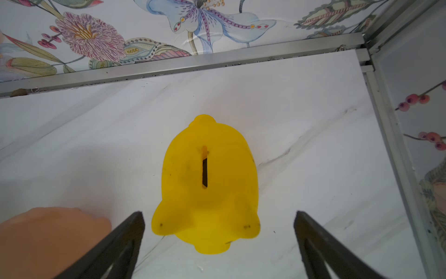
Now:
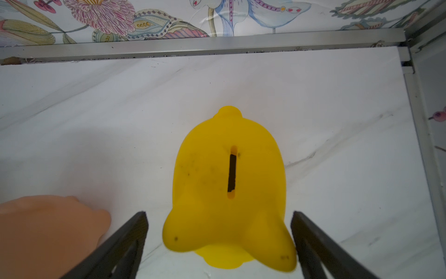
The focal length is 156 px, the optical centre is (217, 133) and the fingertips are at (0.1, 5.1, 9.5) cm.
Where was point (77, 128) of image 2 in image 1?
[78, 147]
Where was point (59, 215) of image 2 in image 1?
[66, 221]
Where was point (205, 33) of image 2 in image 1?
[188, 52]
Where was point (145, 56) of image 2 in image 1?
[136, 78]
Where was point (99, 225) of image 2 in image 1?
[100, 231]
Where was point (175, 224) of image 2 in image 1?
[160, 214]
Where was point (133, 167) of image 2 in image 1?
[128, 177]
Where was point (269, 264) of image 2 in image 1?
[239, 235]
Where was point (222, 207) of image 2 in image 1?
[198, 196]
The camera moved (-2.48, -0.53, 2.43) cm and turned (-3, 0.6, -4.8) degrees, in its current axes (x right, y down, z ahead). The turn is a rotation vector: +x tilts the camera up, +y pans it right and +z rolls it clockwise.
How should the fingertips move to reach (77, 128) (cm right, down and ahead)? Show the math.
In image 1: (78, 147)
Lens distortion: small
Without the rotation = (78, 147) rotated by (3, -0.6, 4.8) degrees = (75, 127)
Shift in x = 75 - 77 = -2 px, too small to triangulate
Depth by eye: about 21.9 cm
Right of the camera = (x - centre x) * depth / focal length = (77 - 217) * 21.9 / 156 = -19.7 cm
Down from the camera = (y - centre y) * depth / focal length = (128 - 133) * 21.9 / 156 = -0.7 cm
Offset = (right, down, depth) - fingertips = (-19.7, -0.7, 21.9) - (0.1, 5.1, 9.5) = (-19.8, -5.8, 12.4) cm
Would the fingertips close on that exact spot? no
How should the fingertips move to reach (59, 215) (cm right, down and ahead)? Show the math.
In image 1: (66, 221)
Lens distortion: small, but non-square pixels can throw off triangulation
Depth by eye: about 13.5 cm
Right of the camera: about -13.7 cm
Down from the camera: about 6.6 cm
Offset = (right, down, depth) - fingertips = (-13.7, 6.6, 13.5) - (0.1, 5.1, 9.5) = (-13.8, 1.5, 4.0) cm
Would the fingertips close on that exact spot? no
